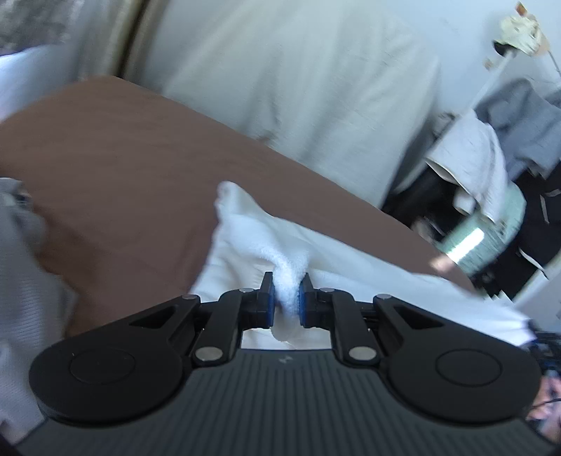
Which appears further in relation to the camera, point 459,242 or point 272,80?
point 459,242

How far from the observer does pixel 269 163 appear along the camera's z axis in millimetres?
569

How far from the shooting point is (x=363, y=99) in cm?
74.4

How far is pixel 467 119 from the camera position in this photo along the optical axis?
0.80m

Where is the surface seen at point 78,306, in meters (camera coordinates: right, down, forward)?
(-0.216, 0.080, 0.206)

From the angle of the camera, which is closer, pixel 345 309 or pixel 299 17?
pixel 345 309

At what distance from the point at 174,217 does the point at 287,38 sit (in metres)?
0.64

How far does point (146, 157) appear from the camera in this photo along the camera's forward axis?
402 mm

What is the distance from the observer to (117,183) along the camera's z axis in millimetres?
337

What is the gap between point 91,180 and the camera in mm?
312

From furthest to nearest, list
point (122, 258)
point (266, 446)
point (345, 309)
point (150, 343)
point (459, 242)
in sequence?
point (459, 242) > point (122, 258) > point (345, 309) > point (150, 343) > point (266, 446)

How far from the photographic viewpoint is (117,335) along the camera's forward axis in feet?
0.21

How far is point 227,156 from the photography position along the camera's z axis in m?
0.52

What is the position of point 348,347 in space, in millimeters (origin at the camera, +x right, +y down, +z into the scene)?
(18, 32, 65)

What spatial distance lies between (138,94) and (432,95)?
95.7 cm

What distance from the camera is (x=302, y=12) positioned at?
1.918ft

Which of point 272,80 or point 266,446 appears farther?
point 272,80

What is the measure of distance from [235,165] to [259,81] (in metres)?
0.38

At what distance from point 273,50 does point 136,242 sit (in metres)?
0.68

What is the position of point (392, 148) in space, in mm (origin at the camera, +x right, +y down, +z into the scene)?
(394, -294, 838)

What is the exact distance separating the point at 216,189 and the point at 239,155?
0.14 m

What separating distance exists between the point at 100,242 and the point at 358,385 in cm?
32.7

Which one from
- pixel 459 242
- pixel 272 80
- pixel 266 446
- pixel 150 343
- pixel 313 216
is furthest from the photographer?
pixel 459 242
